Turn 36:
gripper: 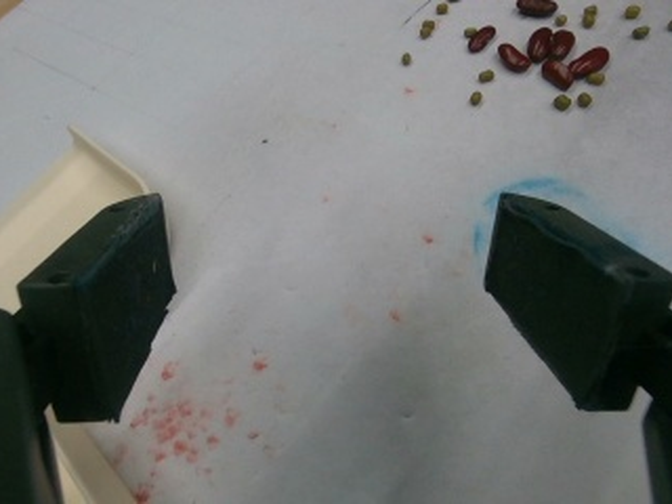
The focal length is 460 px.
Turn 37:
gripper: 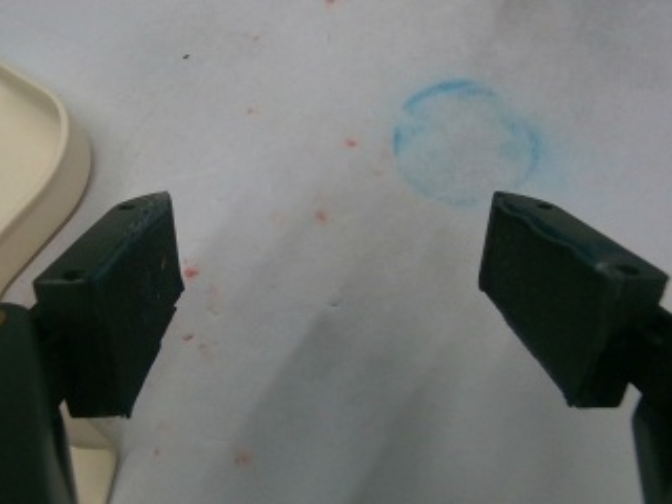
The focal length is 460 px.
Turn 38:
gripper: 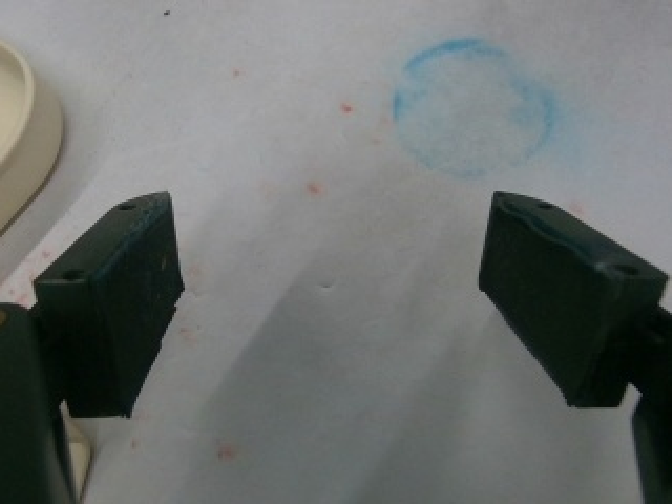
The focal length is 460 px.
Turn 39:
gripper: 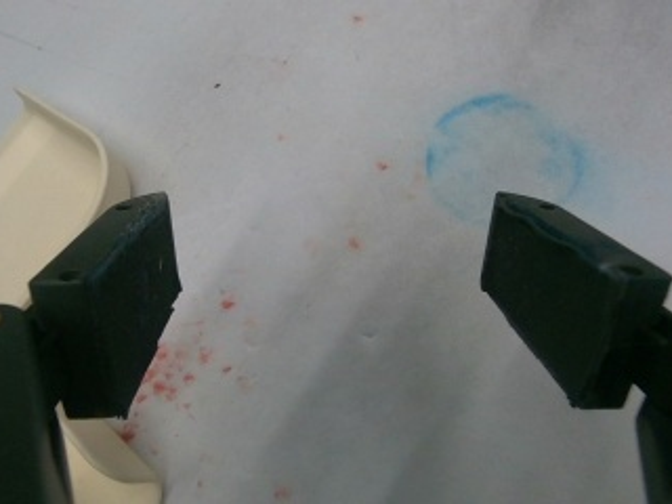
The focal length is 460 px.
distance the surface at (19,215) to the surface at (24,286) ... 4 cm
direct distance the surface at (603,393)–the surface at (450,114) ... 11 cm
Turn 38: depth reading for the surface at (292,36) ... 16 cm
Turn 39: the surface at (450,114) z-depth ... 16 cm
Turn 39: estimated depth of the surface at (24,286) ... 17 cm
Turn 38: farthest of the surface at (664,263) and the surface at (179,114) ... The surface at (179,114)
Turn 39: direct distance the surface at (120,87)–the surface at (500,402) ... 20 cm
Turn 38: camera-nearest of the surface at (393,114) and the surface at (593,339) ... The surface at (593,339)
